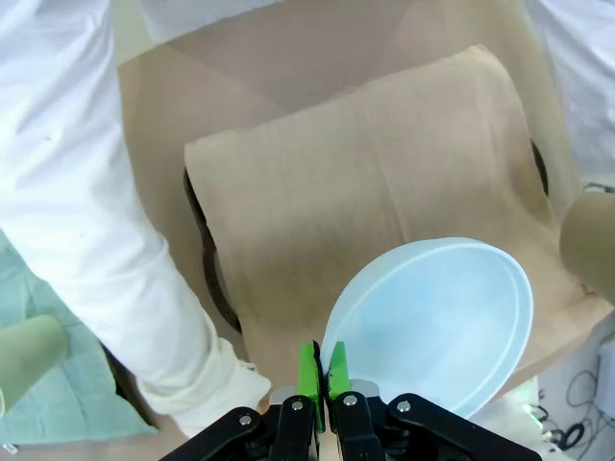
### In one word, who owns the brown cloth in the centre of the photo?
Unknown

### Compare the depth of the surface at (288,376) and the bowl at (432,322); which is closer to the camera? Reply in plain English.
When the surface at (288,376) and the bowl at (432,322) are compared by distance to the camera, the closer is the bowl at (432,322).

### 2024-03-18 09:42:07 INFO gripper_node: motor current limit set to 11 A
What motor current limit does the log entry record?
11 A

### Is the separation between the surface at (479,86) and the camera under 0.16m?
No.

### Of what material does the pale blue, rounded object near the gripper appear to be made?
It appears to be plastic.

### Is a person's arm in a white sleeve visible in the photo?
Yes, it is visible.

